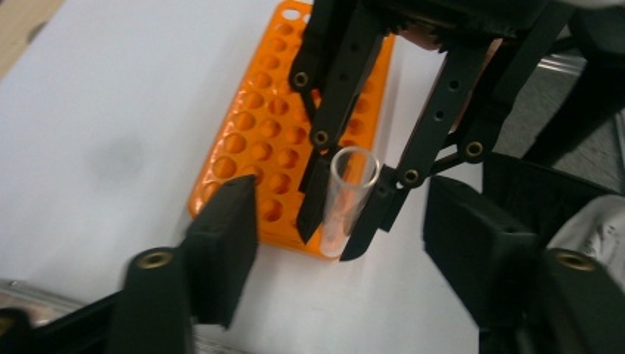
1. What's the distance from my viewpoint to point (392, 189)?
12.0 centimeters.
2. Estimate how far from the lens point (302, 226) is.
13.5 centimeters.
3. does point (215, 109) sit further than 20 centimeters away from the lens
Yes.
4. Does point (507, 71) lie beyond 20 centimeters of the camera?
No.
5. Is it the case that point (190, 22) lies farther from the camera than point (59, 207)?
Yes.
